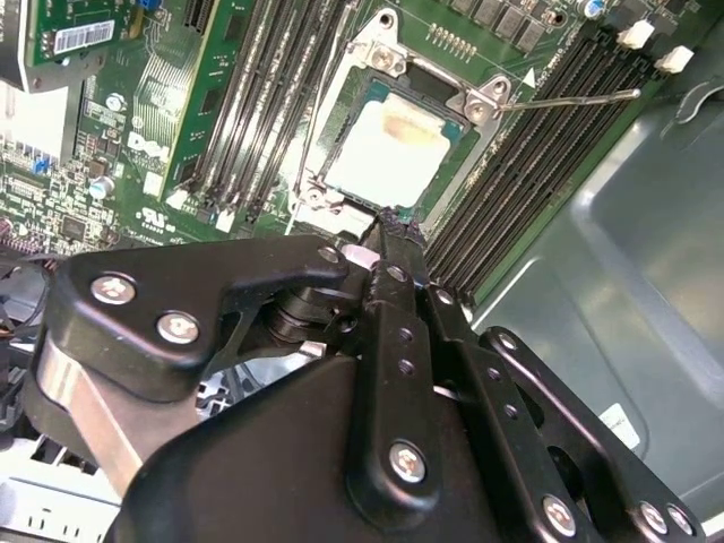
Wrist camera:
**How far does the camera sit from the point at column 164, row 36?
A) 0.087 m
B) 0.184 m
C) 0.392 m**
B)

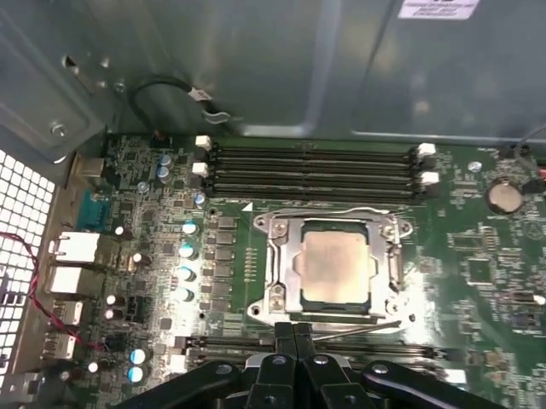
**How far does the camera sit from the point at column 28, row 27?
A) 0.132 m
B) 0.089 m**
A)

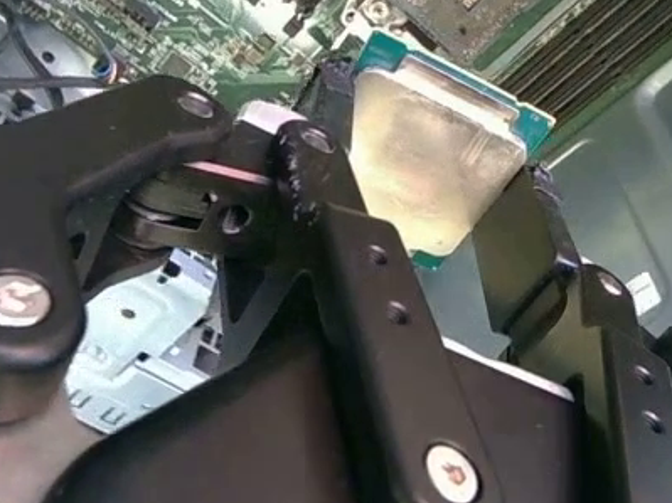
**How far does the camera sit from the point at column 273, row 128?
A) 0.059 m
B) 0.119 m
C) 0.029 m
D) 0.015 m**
B)

